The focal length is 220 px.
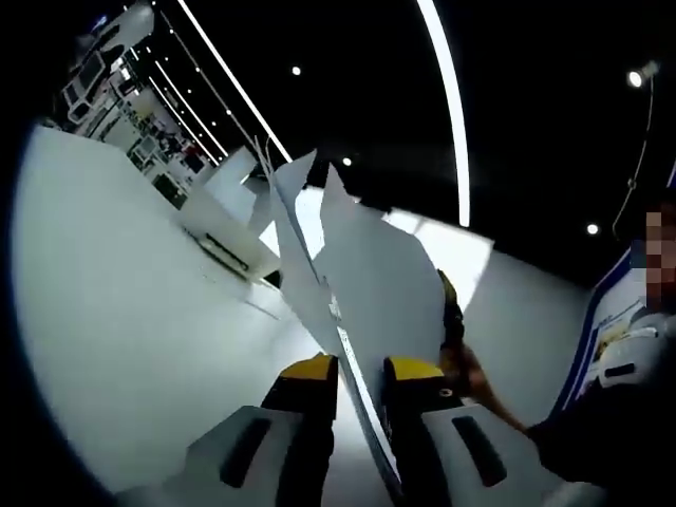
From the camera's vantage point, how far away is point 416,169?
3.029 meters

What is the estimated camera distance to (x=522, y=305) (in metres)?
2.126

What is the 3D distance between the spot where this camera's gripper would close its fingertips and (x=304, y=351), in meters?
0.380

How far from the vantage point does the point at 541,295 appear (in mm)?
2080

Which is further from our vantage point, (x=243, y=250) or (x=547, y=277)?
(x=547, y=277)

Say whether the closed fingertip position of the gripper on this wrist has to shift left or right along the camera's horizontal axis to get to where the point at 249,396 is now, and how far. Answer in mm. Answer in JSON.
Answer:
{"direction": "left", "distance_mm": 96}

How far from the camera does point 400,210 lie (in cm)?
354.8

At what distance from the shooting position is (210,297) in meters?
0.308

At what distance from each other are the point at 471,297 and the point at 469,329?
0.402 meters

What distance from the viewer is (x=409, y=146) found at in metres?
2.753

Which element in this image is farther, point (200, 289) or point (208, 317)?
point (200, 289)

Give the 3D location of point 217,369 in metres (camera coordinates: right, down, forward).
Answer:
(-0.130, 0.106, 0.156)

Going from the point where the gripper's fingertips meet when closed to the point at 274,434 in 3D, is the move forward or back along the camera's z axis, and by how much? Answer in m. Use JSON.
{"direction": "back", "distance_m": 0.078}

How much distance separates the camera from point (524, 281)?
226.6cm

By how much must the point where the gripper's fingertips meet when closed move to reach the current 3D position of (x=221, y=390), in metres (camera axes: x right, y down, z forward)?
(-0.110, 0.061, 0.008)

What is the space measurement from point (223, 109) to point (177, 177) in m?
2.931

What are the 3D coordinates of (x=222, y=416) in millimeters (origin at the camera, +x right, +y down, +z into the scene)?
(-96, 115, 104)

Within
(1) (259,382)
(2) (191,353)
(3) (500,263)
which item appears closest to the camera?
(2) (191,353)

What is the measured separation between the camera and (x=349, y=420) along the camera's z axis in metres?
0.234

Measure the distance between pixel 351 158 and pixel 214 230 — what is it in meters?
2.820

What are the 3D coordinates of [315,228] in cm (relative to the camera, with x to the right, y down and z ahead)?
(-77.4, -46.9, 402.3)

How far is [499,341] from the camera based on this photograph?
79.91 inches

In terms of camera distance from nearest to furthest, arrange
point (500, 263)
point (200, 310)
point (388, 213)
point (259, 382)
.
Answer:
1. point (259, 382)
2. point (200, 310)
3. point (500, 263)
4. point (388, 213)

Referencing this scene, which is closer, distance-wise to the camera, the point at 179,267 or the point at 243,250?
the point at 179,267

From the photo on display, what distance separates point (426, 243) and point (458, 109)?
1.968 metres

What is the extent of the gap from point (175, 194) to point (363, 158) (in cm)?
293.6

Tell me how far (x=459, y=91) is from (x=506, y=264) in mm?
2201
